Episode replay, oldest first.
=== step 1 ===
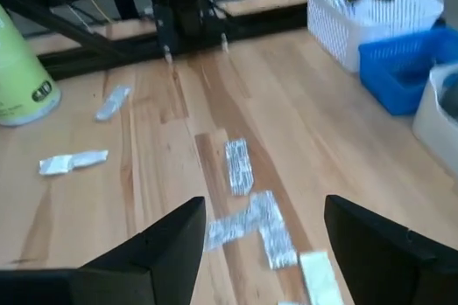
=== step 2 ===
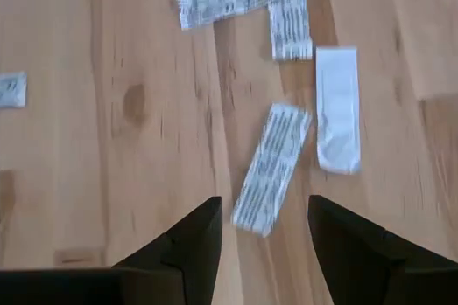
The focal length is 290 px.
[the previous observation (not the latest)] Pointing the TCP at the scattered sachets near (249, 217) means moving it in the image down.
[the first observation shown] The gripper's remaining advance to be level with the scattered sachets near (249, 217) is 174 mm.
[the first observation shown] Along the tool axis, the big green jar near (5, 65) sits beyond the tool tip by 299 mm.
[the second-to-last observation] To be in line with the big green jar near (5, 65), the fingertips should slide 329 mm to the left.
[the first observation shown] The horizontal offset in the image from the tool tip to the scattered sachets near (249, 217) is 3 mm to the left.
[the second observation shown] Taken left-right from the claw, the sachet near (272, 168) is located 9 mm to the right.
